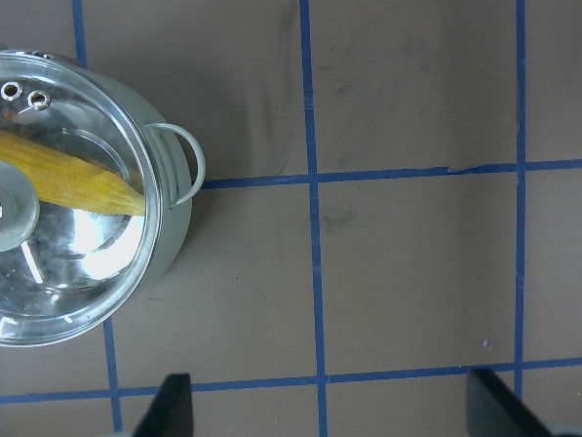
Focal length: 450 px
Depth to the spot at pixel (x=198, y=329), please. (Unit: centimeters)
Approx. 52.9 cm
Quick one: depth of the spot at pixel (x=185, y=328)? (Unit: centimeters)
Approx. 52.9 cm
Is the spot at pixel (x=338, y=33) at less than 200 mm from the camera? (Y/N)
N
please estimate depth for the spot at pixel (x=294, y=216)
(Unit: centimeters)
Approx. 51.3 cm
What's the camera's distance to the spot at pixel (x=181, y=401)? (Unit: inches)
Approx. 5.2 in
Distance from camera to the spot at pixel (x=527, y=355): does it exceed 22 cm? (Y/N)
Y
